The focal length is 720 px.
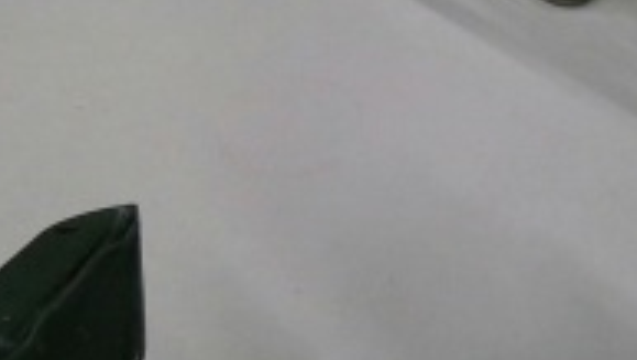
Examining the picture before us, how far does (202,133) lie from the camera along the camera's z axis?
0.629ft

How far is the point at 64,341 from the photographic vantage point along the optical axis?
0.229 feet

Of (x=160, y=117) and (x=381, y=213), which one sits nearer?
(x=381, y=213)

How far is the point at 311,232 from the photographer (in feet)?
0.548

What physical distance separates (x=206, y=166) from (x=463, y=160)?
0.213 ft

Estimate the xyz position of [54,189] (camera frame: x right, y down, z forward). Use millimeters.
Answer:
(-66, 3, 181)

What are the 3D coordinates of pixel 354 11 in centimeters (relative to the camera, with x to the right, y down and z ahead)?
(1.2, -5.3, 22.6)

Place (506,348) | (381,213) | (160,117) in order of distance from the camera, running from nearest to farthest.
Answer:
(506,348), (381,213), (160,117)

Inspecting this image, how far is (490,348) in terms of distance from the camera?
0.144 m

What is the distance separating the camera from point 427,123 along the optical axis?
18.9 centimetres

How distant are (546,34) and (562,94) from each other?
27 mm

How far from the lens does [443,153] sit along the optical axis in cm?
18.1

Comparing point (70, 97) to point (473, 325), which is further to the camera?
point (70, 97)

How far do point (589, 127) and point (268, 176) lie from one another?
84 millimetres

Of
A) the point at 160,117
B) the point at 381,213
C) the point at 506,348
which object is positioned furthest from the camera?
the point at 160,117

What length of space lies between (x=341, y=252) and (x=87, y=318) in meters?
0.092

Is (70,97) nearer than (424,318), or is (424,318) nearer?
(424,318)

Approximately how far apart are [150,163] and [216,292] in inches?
1.77

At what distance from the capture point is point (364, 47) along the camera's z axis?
213 mm

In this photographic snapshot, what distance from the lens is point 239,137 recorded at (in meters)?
0.190

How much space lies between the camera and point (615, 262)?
0.511 feet

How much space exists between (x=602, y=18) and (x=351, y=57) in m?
0.078

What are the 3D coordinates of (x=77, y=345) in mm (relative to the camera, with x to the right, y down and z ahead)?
(-24, 17, 73)
